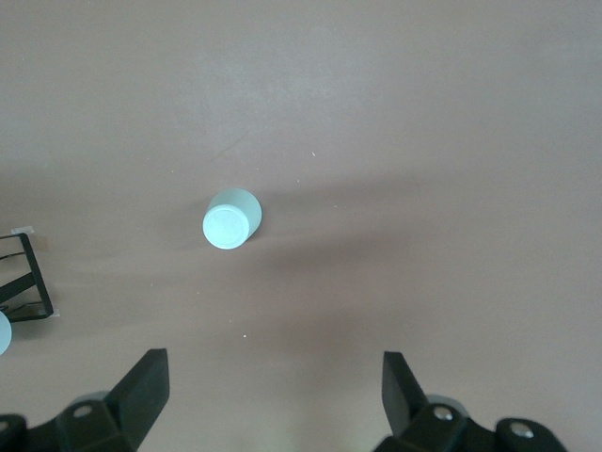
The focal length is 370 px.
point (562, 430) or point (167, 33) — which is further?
point (562, 430)

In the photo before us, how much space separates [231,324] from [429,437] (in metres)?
0.499

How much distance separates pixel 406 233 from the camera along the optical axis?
534mm

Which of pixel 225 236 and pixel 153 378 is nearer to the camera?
pixel 153 378

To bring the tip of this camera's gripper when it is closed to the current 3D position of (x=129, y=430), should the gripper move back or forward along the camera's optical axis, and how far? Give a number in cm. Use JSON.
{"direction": "back", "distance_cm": 4.6}

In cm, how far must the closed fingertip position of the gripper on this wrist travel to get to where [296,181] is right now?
37.1

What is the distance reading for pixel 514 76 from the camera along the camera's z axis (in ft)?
1.586

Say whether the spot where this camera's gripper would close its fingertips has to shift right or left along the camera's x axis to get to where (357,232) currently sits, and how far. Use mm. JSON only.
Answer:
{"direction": "right", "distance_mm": 90}

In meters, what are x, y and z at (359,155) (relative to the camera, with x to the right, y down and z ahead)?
(0.078, -0.099, 0.506)

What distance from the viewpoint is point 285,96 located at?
19.09 inches

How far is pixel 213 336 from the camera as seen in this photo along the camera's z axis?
22.39 inches

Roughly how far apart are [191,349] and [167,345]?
0.037 meters

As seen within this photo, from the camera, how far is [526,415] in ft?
2.023

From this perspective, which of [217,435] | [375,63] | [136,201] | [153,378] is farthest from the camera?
[217,435]

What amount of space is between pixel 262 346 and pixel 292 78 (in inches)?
15.67

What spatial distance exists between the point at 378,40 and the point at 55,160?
0.466 metres

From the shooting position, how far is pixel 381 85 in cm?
48.3

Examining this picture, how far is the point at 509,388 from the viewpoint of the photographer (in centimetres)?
60.3

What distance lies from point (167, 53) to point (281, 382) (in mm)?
514

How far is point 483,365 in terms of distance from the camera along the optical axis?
591 mm

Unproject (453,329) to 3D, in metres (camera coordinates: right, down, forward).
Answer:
(0.238, 0.161, 0.574)

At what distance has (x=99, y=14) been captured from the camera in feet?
1.491

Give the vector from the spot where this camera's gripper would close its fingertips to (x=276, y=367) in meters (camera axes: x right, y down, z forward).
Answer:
(-0.033, 0.166, 0.420)

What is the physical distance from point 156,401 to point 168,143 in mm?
421

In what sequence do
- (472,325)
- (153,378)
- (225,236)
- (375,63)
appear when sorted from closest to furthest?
(153,378), (225,236), (375,63), (472,325)

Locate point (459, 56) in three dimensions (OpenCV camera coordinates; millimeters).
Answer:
(206, -226, 476)

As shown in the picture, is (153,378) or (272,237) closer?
(153,378)
